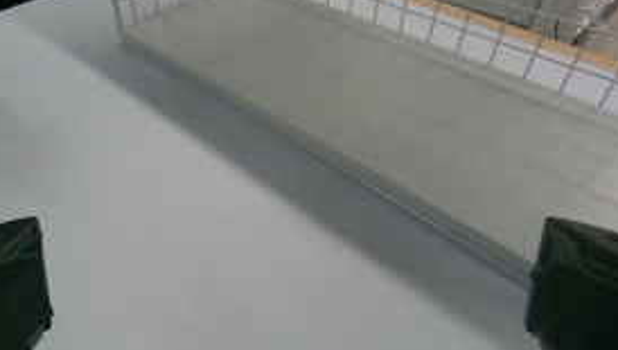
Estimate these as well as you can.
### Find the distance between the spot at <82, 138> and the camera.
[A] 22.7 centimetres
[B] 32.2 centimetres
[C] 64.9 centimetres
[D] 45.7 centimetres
B

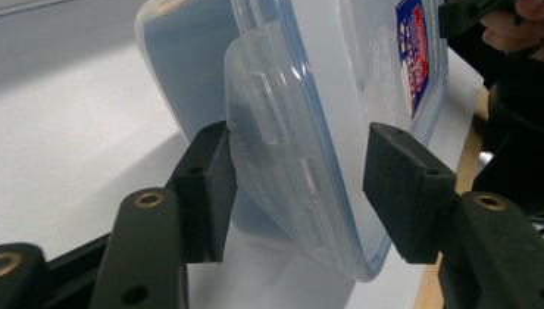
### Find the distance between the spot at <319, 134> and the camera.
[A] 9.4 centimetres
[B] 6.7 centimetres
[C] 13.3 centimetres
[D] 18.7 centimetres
A

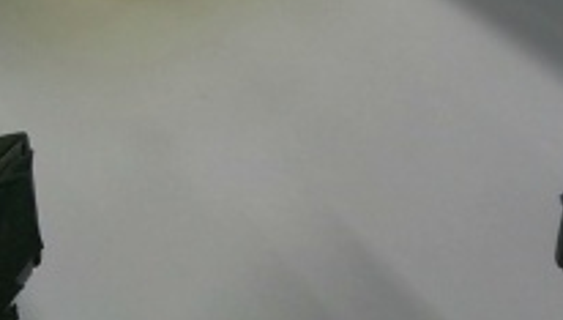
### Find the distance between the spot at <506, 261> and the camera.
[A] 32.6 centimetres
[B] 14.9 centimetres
B

